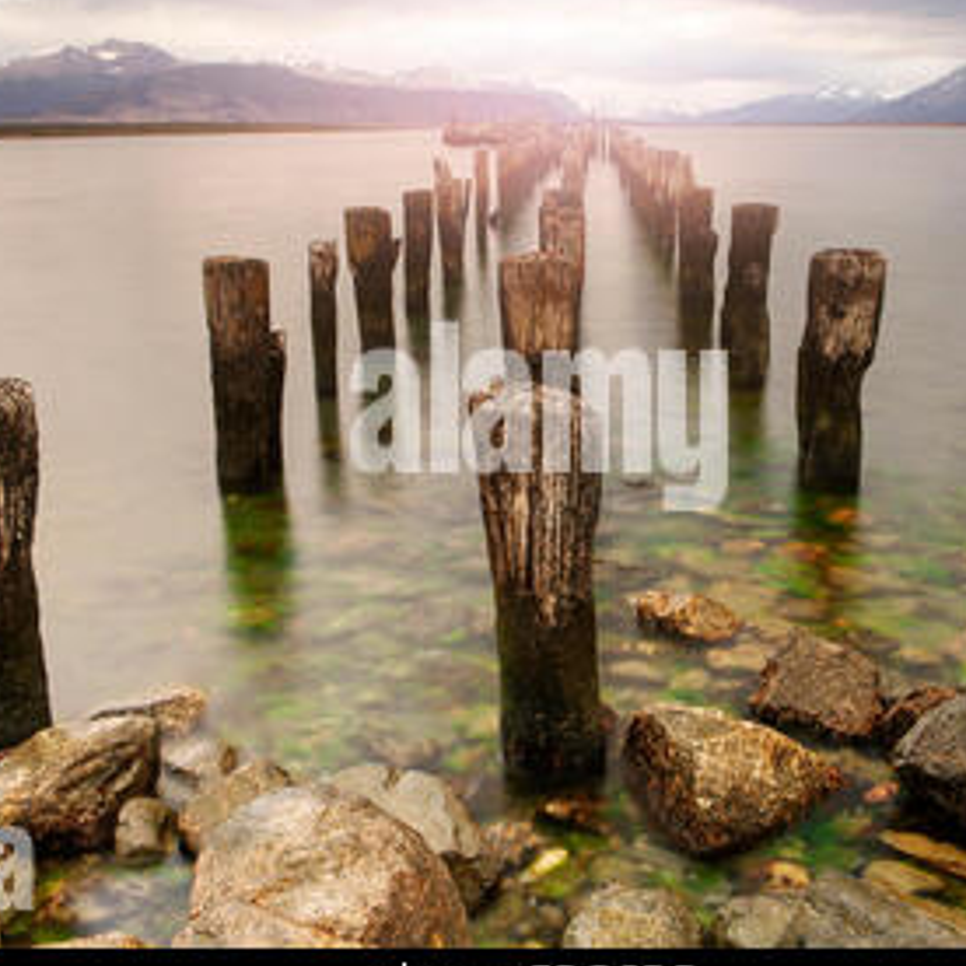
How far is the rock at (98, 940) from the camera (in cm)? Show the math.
Endpoints: (33, 946), (148, 946)
Actual size ≈ 37.4 cm
Apparent size = 148 - 33 = 115 px
Focal length ≈ 1120 px
Distance = focal length * actual size / apparent size = 1120 * 37.4 / 115 = 364.2 cm
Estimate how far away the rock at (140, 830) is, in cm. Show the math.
Endpoints: (144, 796), (144, 864)
Actual size ≈ 27.4 cm
Apparent size = 864 - 796 = 68 px
Distance = focal length * actual size / apparent size = 1120 * 27.4 / 68 = 451.3 cm
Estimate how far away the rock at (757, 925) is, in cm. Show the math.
Endpoints: (714, 920), (801, 920)
Actual size ≈ 29.5 cm
Apparent size = 801 - 714 = 87 px
Distance = focal length * actual size / apparent size = 1120 * 29.5 / 87 = 379.8 cm
